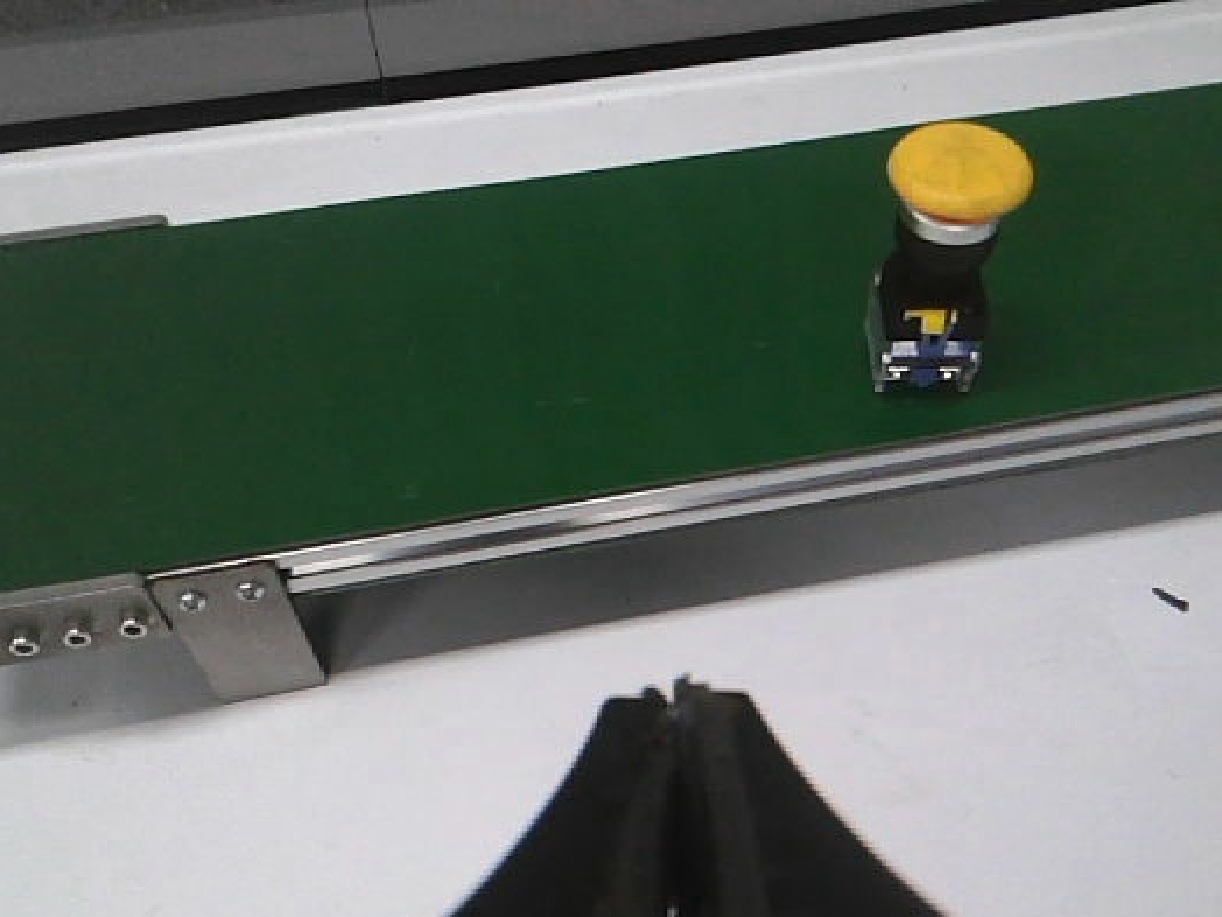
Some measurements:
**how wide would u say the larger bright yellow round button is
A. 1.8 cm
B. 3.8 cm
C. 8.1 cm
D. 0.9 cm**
B

